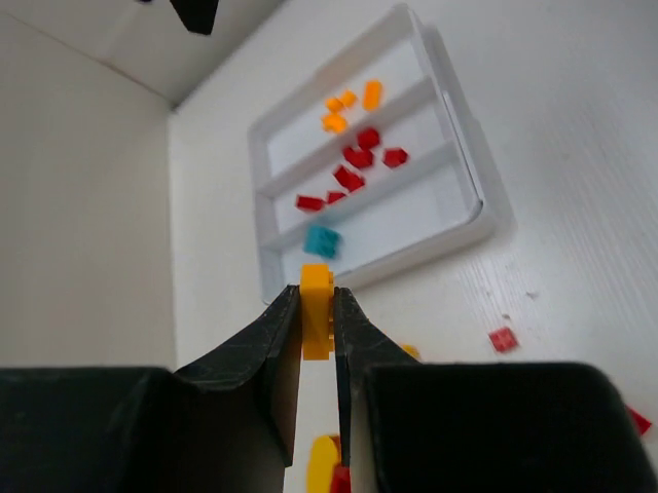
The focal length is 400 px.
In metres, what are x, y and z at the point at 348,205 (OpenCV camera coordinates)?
(0.017, -0.050, 0.438)

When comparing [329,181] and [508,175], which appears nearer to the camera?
[508,175]

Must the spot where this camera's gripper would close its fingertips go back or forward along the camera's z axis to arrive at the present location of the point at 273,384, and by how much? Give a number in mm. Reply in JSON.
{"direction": "back", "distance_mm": 70}

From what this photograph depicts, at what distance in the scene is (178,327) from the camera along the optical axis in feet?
2.083

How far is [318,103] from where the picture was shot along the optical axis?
53.0 cm

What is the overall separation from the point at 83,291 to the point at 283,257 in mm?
281

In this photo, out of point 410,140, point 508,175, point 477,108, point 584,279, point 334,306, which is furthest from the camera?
point 410,140

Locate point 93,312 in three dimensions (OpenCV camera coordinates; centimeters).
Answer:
(-32.4, 8.2, 54.1)

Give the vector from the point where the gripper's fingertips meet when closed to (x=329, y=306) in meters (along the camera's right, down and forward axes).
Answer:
(0.005, 0.003, -0.010)

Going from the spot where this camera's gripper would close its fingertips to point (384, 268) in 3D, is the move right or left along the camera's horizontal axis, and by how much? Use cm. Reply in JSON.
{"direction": "right", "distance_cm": 5.6}

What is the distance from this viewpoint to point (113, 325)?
1.832 ft

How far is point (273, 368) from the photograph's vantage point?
80 mm

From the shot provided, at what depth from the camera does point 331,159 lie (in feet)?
1.599

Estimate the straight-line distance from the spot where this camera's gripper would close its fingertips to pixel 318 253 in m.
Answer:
0.291

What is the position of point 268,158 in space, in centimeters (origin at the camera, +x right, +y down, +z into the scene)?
(-9.0, -13.3, 57.1)

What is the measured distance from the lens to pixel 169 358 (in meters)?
0.608

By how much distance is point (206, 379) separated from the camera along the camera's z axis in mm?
69

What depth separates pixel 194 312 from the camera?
61.5cm

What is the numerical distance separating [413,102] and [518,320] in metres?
0.243

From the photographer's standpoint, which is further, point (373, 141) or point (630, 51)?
point (373, 141)

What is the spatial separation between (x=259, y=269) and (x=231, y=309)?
0.380 feet

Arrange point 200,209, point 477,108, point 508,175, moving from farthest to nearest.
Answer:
1. point 200,209
2. point 477,108
3. point 508,175

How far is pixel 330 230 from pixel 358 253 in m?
0.040

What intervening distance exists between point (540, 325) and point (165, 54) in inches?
29.46

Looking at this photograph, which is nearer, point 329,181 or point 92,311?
point 329,181

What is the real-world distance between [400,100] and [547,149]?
0.153 meters

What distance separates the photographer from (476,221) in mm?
331
